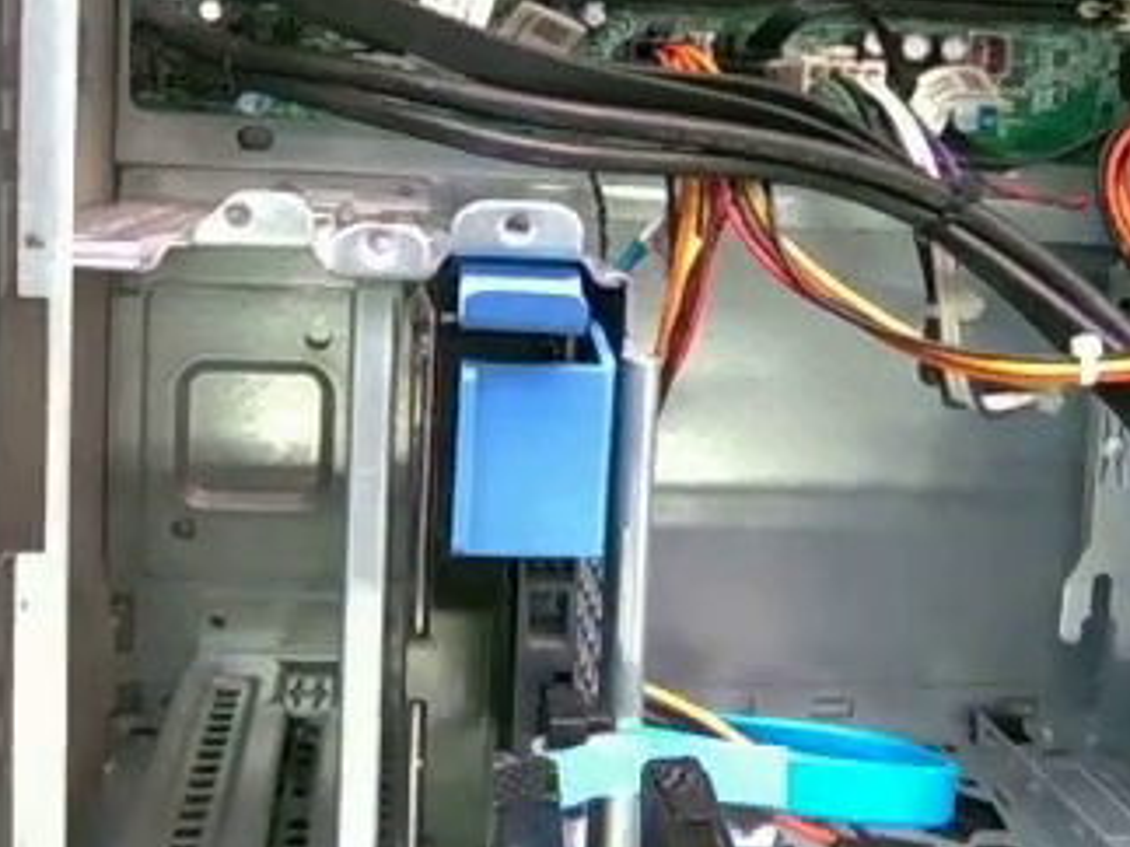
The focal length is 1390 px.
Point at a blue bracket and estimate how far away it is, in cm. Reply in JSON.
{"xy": [533, 460], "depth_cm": 18.6}
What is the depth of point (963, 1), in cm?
32.4
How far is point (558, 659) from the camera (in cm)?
19.3
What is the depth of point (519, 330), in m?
0.188
